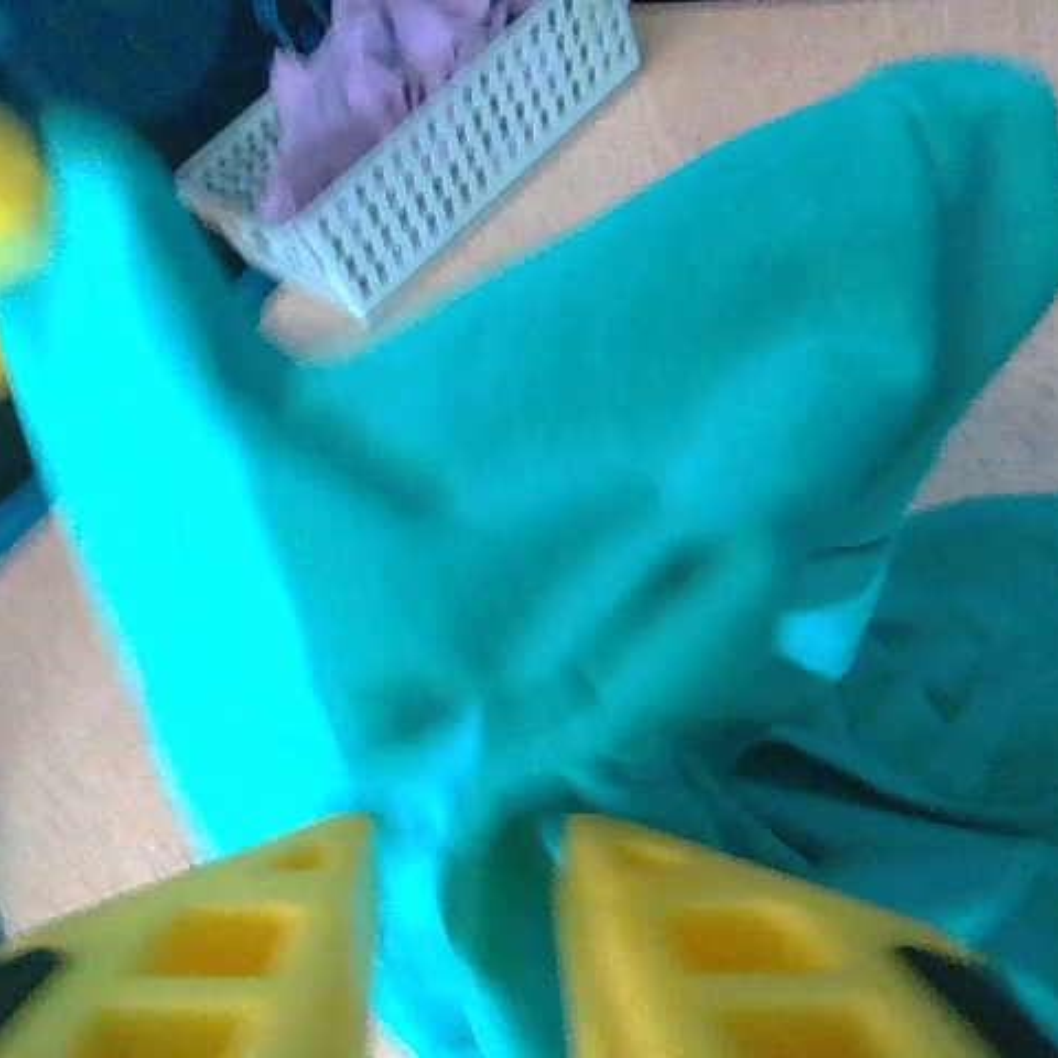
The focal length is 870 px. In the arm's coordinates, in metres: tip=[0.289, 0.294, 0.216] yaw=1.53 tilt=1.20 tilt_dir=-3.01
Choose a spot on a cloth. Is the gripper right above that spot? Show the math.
Cloth: at (466, 583)
Where the gripper would land: (470, 858)
Offset right in the image ~ 0.008 m
Offset up in the image ~ 0.022 m
Image right, in the arm's axes = (cos(yaw), sin(yaw)) = (cos(1.53), sin(1.53)) = (0.041, 0.999)
Image up, in the arm's axes = (-sin(yaw), cos(yaw)) = (-0.999, 0.041)
Move = offset right * image right + offset up * image up = 0.008 * (0.041, 0.999) + 0.022 * (-0.999, 0.041) = (-0.022, 0.009) m
Target = tip + move = (0.289, 0.294) + (-0.022, 0.009) = (0.267, 0.303) m
Distance to move = sqrt((-0.022)**2 + 0.009**2) = 0.024 m
Lined up (within 0.02 m)? 0.024 >= 0.02, so no
